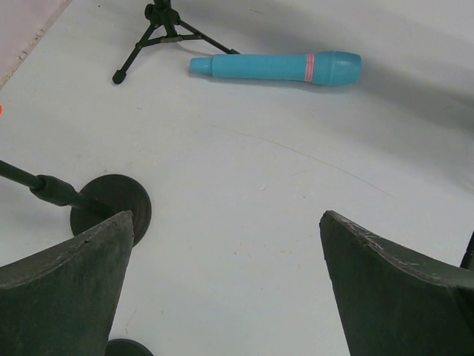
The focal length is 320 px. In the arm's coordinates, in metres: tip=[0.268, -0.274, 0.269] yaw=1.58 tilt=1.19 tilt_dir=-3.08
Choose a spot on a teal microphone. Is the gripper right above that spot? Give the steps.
Teal microphone: at (330, 67)
Going straight down, the gripper lands at: (256, 259)
Gap right in the image ≈ 0.107 m
Gap up in the image ≈ 0.239 m
Image right, in the arm's axes = (cos(yaw), sin(yaw)) = (cos(1.58), sin(1.58)) = (-0.009, 1.000)
Image up, in the arm's axes = (-sin(yaw), cos(yaw)) = (-1.000, -0.009)
Move = gap right * image right + gap up * image up = 0.107 * (-0.009, 1.000) + 0.239 * (-1.000, -0.009) = (-0.240, 0.105) m
Target = tip + move = (0.268, -0.274) + (-0.240, 0.105) = (0.028, -0.169) m
Length of the move = sqrt((-0.240)^2 + 0.105^2) = 0.262 m
Lined up (within 0.02 m)? 0.262 >= 0.02, so no
